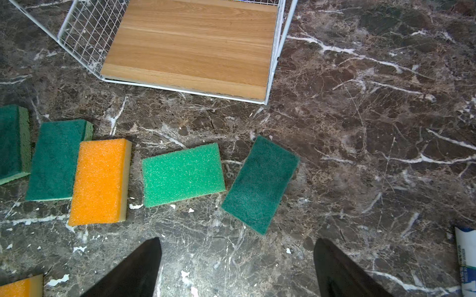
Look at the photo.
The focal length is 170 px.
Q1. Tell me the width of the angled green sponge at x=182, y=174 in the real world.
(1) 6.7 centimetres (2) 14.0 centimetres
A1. 1

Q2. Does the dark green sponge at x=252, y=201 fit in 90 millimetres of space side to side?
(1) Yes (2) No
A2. 1

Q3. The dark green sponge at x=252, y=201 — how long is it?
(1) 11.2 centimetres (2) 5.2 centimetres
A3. 1

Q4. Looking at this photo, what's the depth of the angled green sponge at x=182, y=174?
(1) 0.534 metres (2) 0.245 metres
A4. 2

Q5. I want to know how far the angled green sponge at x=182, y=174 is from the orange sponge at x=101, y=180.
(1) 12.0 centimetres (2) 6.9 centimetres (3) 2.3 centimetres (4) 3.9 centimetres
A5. 1

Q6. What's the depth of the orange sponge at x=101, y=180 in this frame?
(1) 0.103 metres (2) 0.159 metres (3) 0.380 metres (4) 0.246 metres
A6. 4

